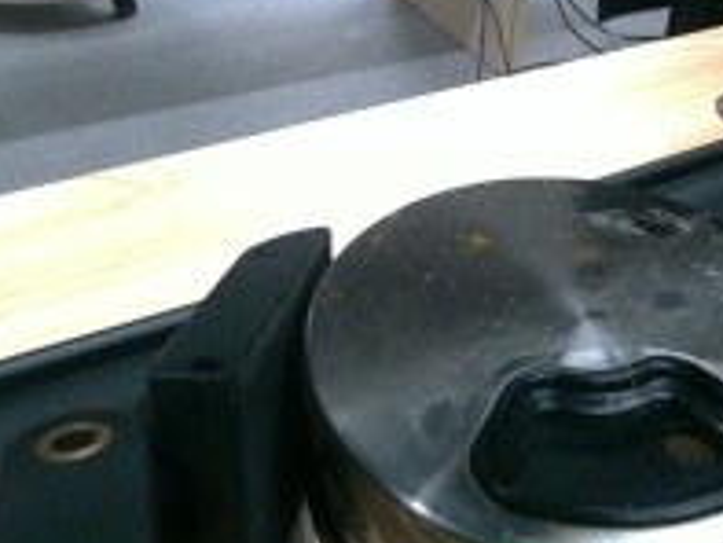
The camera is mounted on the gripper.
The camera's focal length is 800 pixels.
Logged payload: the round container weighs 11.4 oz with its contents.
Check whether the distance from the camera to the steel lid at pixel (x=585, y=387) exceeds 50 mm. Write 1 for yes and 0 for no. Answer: 1
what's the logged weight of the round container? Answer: 11.4 oz
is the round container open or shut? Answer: It looks shut, with its lid on.
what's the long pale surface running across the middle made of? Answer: It looks like light-coloured wood with visible grain.
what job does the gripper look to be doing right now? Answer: gripping or reaching for a round lidded container
